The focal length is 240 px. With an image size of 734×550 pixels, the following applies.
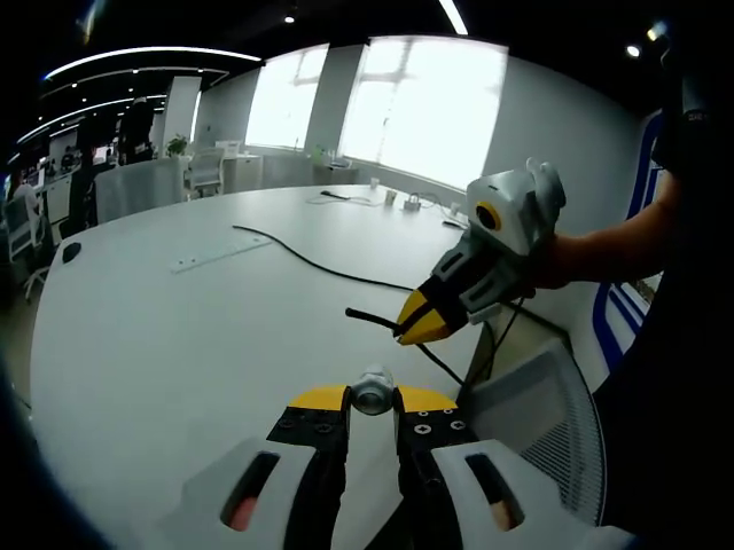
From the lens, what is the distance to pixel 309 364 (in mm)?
328

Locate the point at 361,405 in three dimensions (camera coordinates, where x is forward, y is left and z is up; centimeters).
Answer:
(11.2, 0.5, -6.5)

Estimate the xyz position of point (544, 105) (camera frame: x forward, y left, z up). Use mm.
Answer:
(1466, -1698, 1687)

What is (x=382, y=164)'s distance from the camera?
2.733 metres

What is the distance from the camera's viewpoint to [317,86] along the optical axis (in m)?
2.780

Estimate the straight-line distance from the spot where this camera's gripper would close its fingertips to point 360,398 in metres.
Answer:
0.010

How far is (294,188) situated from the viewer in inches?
52.87

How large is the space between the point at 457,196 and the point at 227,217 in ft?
7.282

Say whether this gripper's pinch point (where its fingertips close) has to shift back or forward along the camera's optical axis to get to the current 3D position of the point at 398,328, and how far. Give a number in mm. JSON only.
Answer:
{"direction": "forward", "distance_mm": 114}

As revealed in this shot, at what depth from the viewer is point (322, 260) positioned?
617mm

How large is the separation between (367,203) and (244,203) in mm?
692

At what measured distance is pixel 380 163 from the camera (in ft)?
9.000

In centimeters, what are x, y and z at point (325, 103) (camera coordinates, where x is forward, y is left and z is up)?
(281.3, 66.5, 251.3)

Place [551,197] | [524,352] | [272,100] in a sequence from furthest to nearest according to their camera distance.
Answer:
[272,100] → [524,352] → [551,197]

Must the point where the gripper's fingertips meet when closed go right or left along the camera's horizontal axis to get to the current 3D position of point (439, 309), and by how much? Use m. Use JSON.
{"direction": "right", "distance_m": 0.059}

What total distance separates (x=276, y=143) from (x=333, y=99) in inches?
52.88

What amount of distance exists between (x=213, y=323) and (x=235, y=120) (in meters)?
5.650

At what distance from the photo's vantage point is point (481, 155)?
210.7 cm

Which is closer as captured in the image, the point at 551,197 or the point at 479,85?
the point at 551,197

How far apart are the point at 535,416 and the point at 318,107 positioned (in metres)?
3.916

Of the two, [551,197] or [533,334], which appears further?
[533,334]

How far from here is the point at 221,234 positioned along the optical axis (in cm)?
62.7

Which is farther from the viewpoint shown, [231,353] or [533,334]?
[533,334]

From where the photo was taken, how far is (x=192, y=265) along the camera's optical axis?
45.5 cm

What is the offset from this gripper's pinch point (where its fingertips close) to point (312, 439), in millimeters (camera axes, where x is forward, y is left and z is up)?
(-51, 23, 6)

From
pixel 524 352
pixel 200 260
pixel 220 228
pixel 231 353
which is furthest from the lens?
pixel 524 352

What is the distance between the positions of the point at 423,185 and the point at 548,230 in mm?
2569
